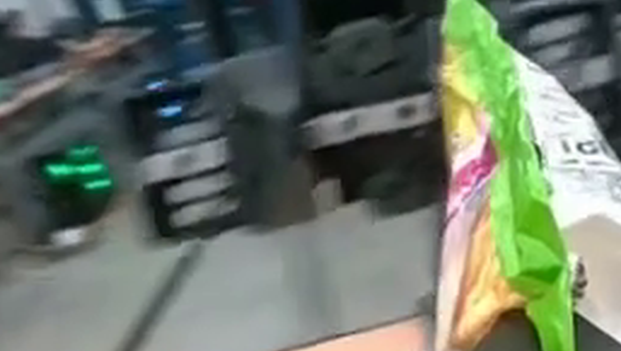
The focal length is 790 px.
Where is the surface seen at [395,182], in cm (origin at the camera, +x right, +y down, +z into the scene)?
(3.3, 0.3, 29.8)

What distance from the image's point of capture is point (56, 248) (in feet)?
15.157

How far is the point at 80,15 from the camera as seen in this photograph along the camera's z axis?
5.204 meters

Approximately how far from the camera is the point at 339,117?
284 mm

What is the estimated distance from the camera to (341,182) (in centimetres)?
29.9

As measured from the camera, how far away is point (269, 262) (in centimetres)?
331.0

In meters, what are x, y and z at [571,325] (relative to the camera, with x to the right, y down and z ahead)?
(0.031, 0.018, 0.089)

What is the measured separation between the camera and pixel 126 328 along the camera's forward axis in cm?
325.2

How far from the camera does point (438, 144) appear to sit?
0.954 feet

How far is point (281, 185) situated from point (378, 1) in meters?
0.084

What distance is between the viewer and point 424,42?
28.8 centimetres

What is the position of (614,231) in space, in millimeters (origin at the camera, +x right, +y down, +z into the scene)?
(46, 8, 113)

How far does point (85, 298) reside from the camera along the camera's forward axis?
3.726m
